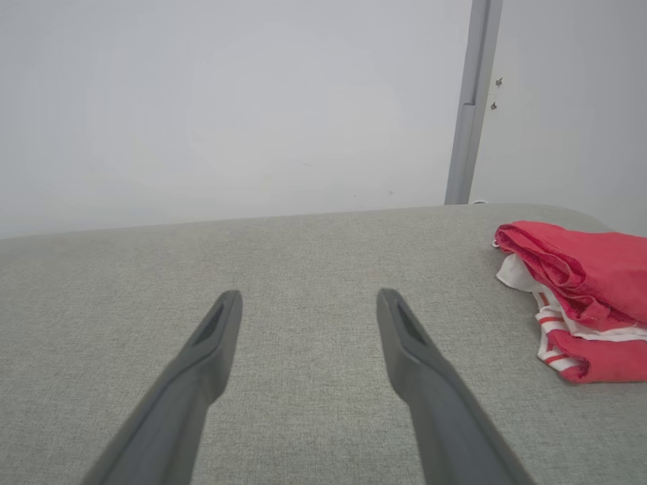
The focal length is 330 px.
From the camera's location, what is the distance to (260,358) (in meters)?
0.241

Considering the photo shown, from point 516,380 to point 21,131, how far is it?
0.808m

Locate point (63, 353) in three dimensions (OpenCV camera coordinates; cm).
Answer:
(-21.2, 9.1, 25.2)

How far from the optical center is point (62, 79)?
511 millimetres

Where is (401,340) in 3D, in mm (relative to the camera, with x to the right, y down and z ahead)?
(19, 24, 84)

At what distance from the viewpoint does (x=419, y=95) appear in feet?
1.872

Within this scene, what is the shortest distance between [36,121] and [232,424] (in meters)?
0.659

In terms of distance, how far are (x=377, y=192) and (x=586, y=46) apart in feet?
1.462

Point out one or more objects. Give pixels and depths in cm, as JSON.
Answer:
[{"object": "garment", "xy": [620, 296], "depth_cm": 22.4}]

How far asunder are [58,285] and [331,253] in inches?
11.51

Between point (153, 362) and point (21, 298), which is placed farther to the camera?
point (21, 298)

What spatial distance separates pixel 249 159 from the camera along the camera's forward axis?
23.84 inches

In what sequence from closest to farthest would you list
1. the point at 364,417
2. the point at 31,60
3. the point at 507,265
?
the point at 364,417, the point at 507,265, the point at 31,60

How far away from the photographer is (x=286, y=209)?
2.158ft

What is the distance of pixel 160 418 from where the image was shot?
62mm

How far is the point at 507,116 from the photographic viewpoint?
64.5cm

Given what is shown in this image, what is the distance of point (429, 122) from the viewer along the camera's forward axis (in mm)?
593
